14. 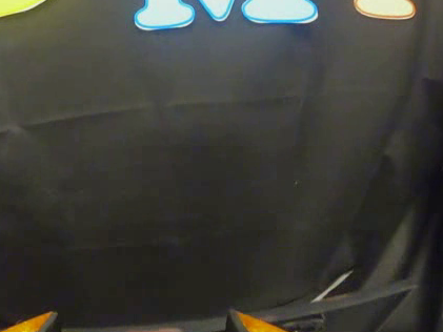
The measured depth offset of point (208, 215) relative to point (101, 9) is 269 mm.
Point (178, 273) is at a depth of 918 mm.
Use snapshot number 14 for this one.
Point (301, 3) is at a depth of 612 mm.
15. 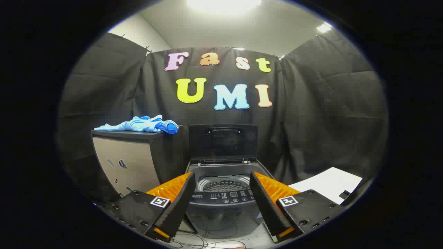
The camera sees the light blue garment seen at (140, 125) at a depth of 293 mm.
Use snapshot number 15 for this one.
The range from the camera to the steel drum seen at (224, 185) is 538 mm.
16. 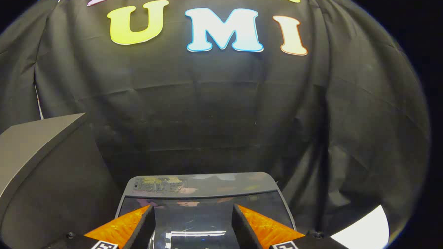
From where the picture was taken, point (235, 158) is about 926 mm away.
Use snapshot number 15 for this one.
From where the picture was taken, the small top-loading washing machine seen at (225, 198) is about 327 mm away.
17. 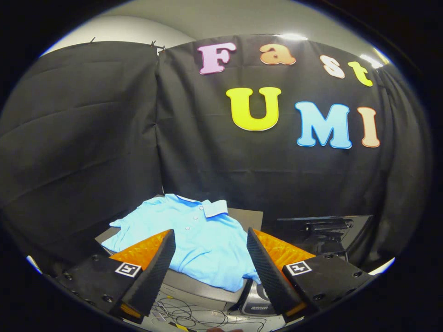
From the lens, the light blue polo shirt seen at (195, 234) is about 305 mm away.
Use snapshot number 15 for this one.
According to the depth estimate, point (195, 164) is 554 mm from the camera.
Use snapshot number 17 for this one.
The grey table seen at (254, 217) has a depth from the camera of 384 mm.
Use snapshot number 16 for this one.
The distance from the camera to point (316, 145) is 919 mm.
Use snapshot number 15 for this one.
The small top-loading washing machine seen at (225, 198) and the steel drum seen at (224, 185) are 221 mm apart.
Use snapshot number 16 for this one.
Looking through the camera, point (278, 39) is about 689 mm away.
